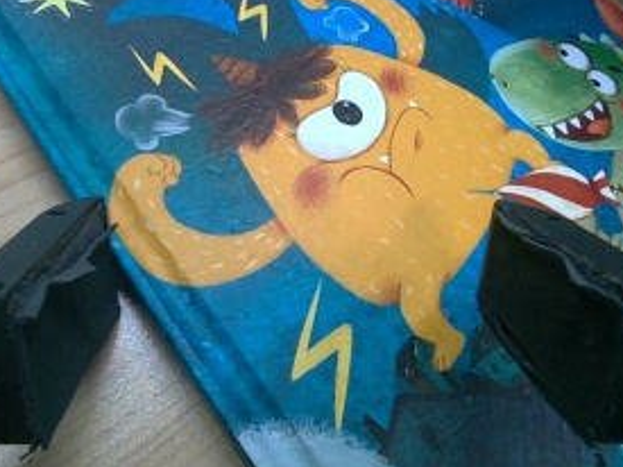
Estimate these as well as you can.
- straight-line distance the cover at pixel [354, 168] to pixel [370, 164] (millimeters): 5
- straight-line distance pixel [159, 268] to pixel [449, 171] (millimeters): 74
- straight-line distance pixel [510, 225] to pixel [599, 71] (millimeters): 121
- straight-line distance pixel [214, 187] to pixel [363, 64] (millimeters): 65
- distance from camera to pixel [370, 164] (millimeters): 118
- pixel [599, 71] rearward offset from pixel [159, 268] (millimeters): 86
